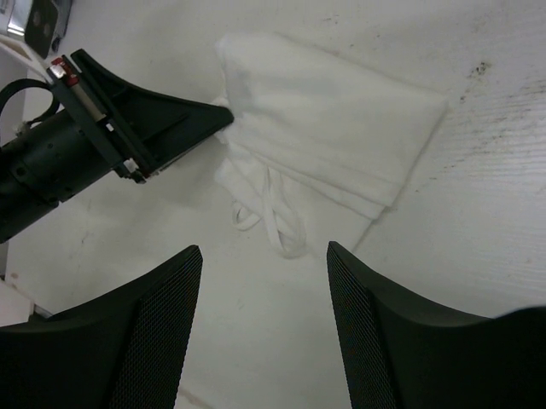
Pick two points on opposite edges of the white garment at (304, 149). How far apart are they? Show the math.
Actual span: about 14.6 cm
Endpoints: (271, 241), (338, 58)
Span in the image = sqrt((338 - 271)^2 + (241 - 58)^2) = 195 px
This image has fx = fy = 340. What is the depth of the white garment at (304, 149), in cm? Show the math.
Distance = focal length * actual span / span in the image = 340 * 14.6 / 195 = 25.5 cm
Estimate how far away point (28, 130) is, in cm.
24.0
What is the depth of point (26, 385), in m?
0.051
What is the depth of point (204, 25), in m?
0.333
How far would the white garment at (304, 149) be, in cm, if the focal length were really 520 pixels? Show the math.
Distance = focal length * actual span / span in the image = 520 * 14.6 / 195 = 38.9 cm
